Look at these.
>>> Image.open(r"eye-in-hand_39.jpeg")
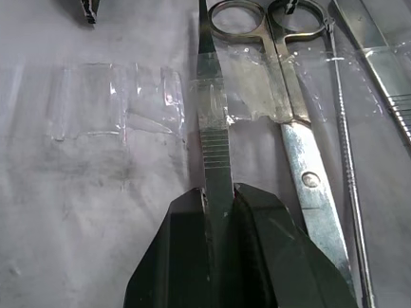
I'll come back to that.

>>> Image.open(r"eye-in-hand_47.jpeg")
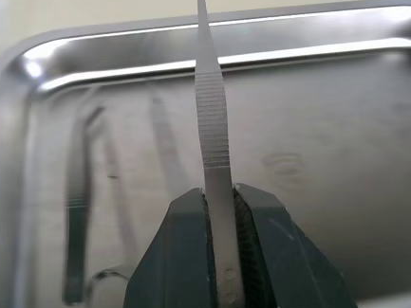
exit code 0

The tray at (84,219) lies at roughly 16.2 cm from the camera.
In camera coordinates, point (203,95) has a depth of 10.0 cm.
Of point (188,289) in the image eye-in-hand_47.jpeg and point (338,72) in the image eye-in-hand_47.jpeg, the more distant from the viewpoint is point (338,72) in the image eye-in-hand_47.jpeg.
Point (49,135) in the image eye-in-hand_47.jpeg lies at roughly 18.9 cm from the camera.
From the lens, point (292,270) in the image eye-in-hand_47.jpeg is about 6.4 cm away.
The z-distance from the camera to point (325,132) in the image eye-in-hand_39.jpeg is 11.2 cm.
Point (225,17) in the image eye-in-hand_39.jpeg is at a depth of 14.7 cm.
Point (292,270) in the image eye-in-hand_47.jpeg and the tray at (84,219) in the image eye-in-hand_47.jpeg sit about 12.0 cm from each other.
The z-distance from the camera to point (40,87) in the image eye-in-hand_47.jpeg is 21.6 cm.
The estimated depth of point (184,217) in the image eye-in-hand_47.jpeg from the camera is 7.9 cm.
